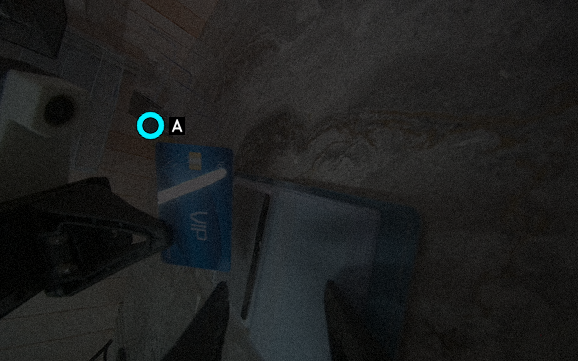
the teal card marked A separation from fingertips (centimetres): 37
